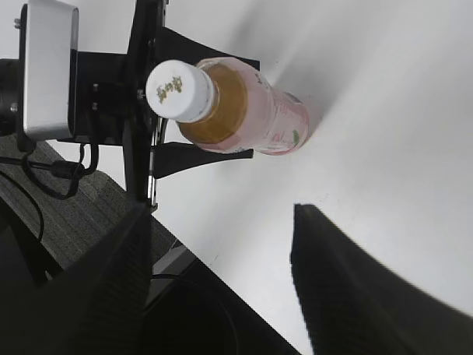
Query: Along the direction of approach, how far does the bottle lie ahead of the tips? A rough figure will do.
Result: ~5 inches
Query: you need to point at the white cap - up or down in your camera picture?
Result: Up
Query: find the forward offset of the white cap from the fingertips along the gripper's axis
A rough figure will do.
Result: ~4 inches
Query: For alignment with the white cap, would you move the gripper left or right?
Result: Left
